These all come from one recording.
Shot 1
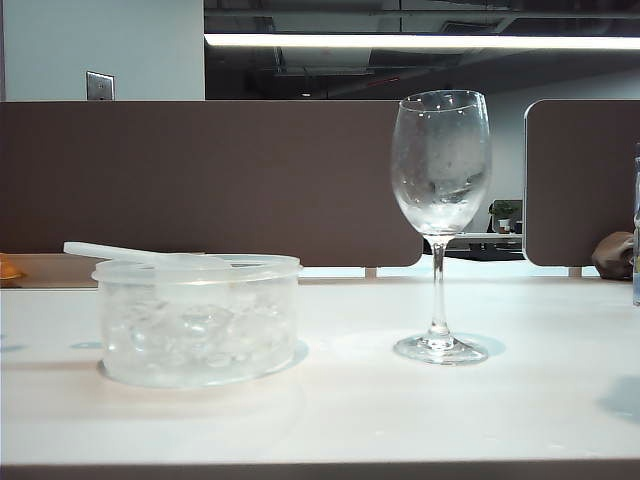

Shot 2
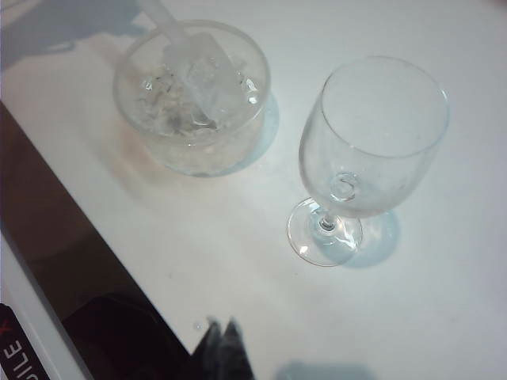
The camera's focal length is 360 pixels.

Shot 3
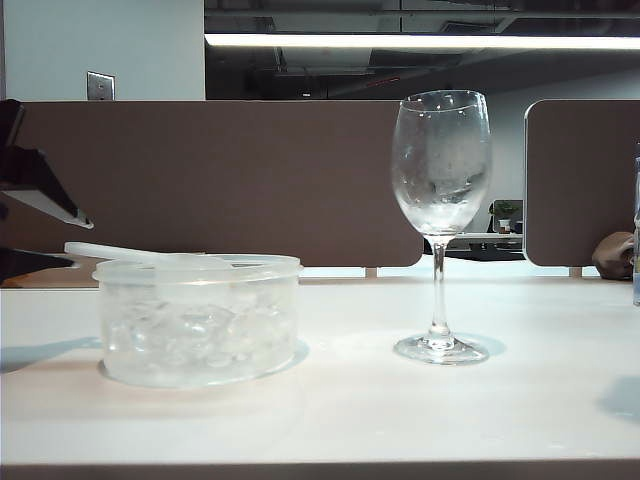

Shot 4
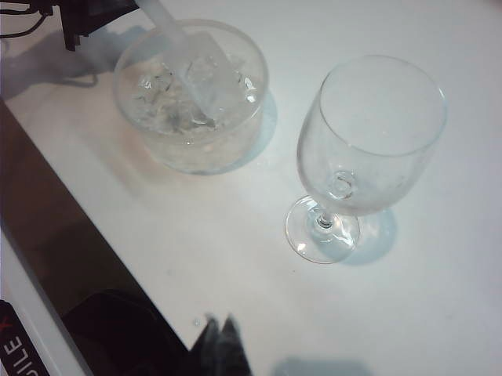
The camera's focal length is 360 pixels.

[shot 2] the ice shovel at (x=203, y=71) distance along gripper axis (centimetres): 33.6
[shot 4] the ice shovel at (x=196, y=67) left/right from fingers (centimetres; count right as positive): -6.2
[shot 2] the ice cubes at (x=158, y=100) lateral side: left
